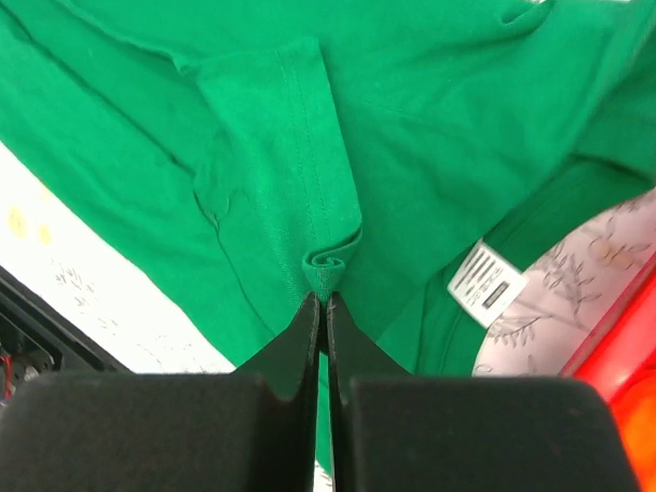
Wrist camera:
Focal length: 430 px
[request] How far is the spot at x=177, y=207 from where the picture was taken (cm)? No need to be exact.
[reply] 30cm.
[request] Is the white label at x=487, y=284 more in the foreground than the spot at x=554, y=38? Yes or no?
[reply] No.
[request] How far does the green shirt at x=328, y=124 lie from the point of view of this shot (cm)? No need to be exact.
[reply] 21cm.
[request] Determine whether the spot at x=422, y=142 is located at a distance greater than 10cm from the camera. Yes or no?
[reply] Yes.
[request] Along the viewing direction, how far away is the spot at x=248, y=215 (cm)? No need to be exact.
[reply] 28cm.
